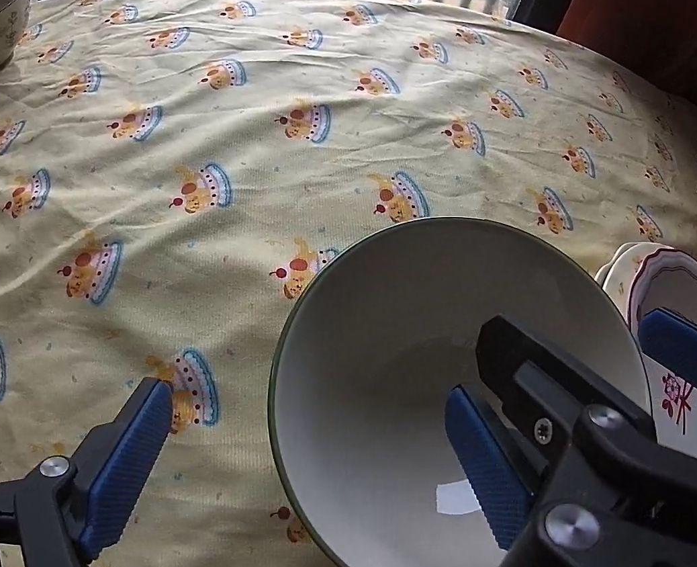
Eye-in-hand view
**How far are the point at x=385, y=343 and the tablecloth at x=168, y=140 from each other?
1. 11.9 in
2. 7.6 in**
2. 7.6 in

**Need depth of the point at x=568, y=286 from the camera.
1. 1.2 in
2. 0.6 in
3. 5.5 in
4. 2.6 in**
3. 5.5 in

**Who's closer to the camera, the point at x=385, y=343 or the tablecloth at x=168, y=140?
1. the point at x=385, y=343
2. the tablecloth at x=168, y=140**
1. the point at x=385, y=343

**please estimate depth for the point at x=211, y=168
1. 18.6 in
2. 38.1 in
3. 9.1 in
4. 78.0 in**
3. 9.1 in

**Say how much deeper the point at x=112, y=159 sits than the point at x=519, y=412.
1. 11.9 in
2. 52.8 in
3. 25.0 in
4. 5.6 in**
4. 5.6 in

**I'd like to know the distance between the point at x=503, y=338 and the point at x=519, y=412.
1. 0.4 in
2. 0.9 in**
2. 0.9 in

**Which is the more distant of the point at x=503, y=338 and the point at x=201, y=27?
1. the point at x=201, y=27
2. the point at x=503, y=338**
1. the point at x=201, y=27

